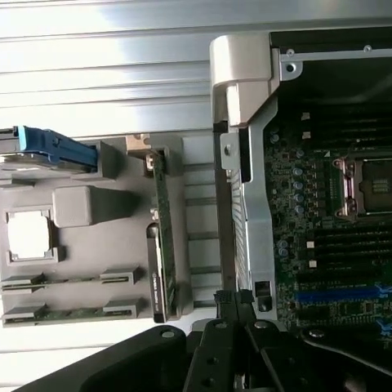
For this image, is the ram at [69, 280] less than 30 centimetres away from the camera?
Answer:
no
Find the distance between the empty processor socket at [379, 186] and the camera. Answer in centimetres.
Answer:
around 34.1 centimetres
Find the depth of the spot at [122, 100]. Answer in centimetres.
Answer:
around 37.9 centimetres
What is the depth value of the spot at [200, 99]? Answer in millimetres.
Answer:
around 374 millimetres
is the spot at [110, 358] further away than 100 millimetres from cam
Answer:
no
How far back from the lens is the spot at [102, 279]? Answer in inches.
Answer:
around 13.9 inches
